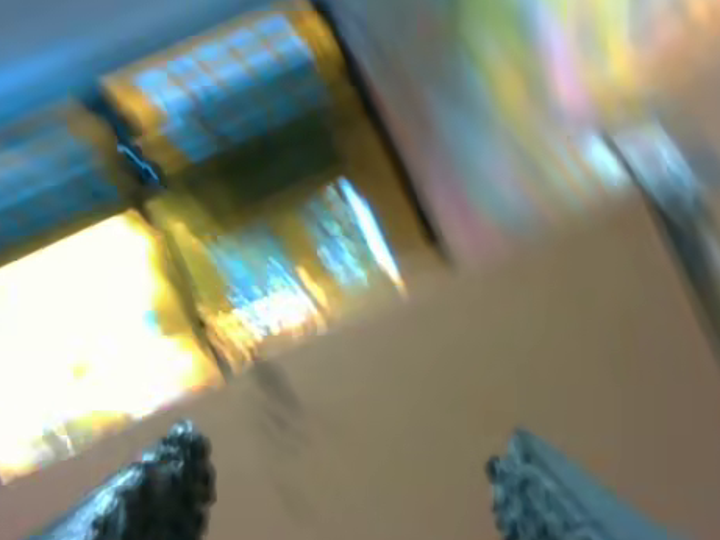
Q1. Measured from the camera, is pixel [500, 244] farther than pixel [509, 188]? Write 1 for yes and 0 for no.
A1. 0

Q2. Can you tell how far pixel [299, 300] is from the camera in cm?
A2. Looks like 273.7 centimeters.

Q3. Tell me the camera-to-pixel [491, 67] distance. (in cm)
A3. 111.9 centimeters or so.

